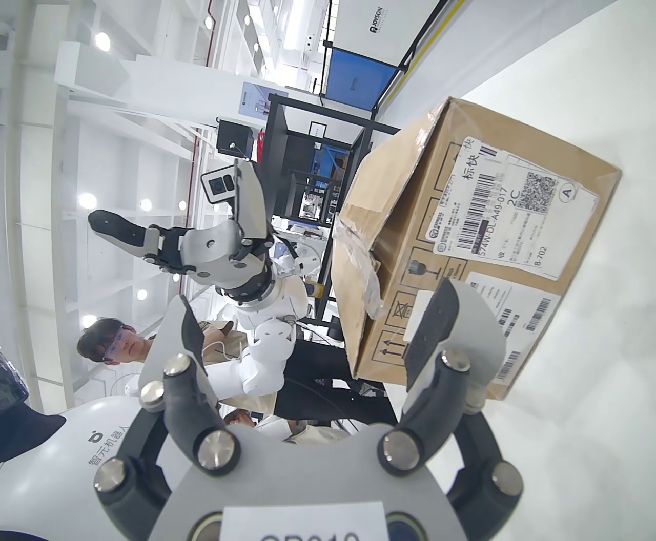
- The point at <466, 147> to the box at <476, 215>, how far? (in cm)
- It comes to 5.2 cm.
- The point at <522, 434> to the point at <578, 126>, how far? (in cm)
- It comes to 29.7 cm.
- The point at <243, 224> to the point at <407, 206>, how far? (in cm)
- It comes to 13.2 cm.
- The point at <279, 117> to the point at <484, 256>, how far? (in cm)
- It comes to 91.6 cm.
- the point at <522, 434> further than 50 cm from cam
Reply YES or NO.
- NO
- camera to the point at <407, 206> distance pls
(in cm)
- The camera is 19.6 cm from the point at <407, 206>.
